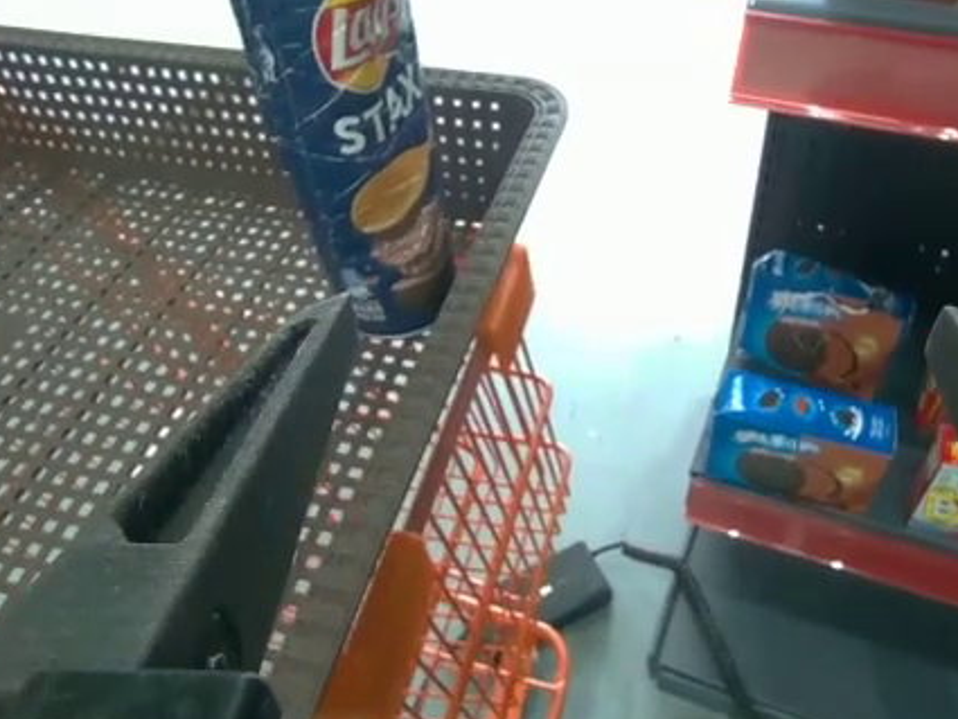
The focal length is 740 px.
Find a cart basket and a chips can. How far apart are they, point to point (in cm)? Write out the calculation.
Cart basket: at (43, 294), depth ≈ 39.3 cm
Chips can: at (364, 136), depth ≈ 27.5 cm
Offset across the image ≈ 21.4 cm
Depth offset = 39.3 - 27.5 = 11.8 cm
Distance = √(offset across the image² + depth offset²) = √(21.4² + 11.8²) = 24.4 cm
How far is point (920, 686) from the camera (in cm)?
90.8
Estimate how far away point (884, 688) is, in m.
0.91
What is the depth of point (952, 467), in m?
0.53
